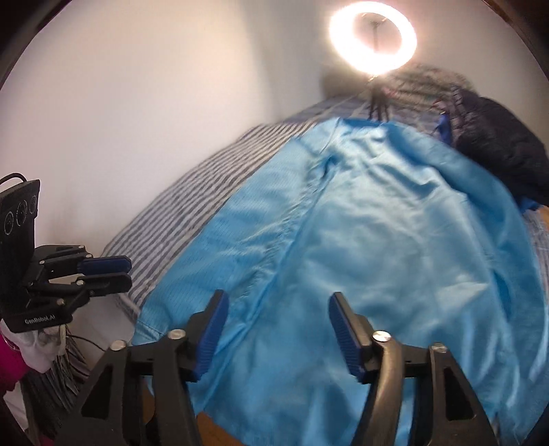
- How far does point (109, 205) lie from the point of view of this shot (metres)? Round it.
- ~0.38 metres
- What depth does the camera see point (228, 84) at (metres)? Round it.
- ~0.53 metres
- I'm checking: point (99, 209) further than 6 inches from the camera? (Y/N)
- Y
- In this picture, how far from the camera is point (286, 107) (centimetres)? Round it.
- ~82 centimetres
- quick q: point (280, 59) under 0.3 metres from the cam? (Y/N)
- N
